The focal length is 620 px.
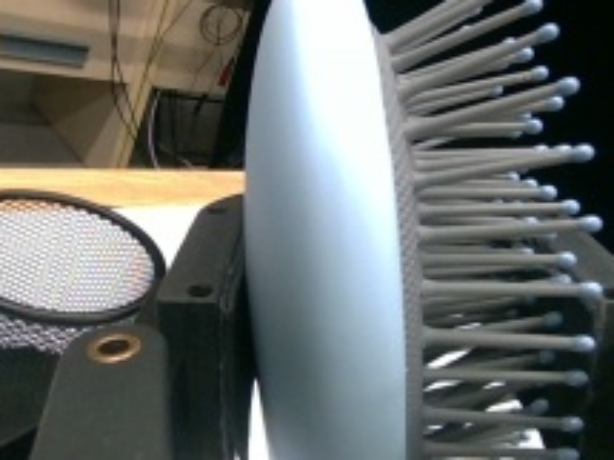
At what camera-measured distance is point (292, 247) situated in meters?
0.070

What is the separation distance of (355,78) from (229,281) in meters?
0.031

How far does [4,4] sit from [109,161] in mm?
523

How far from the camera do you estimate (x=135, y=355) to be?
7.1 cm

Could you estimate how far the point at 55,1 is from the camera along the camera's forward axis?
4.518 ft

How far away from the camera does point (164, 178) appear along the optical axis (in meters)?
0.604

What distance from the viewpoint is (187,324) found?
77 mm

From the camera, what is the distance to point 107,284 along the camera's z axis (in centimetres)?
28.1

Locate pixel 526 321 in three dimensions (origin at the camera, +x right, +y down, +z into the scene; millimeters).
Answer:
(30, 12, 84)

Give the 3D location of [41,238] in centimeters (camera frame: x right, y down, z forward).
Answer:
(-11.9, 0.4, 27.9)

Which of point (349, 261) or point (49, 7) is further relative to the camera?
point (49, 7)

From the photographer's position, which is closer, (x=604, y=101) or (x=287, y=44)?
(x=287, y=44)

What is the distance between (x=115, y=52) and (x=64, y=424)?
161.8cm

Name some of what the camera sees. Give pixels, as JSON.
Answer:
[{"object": "cup", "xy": [35, 281]}]

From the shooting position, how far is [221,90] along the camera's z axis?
1.818m

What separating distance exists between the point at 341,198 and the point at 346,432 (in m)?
0.026

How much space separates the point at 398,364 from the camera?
6.9 centimetres

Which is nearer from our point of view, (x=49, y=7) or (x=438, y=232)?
(x=438, y=232)
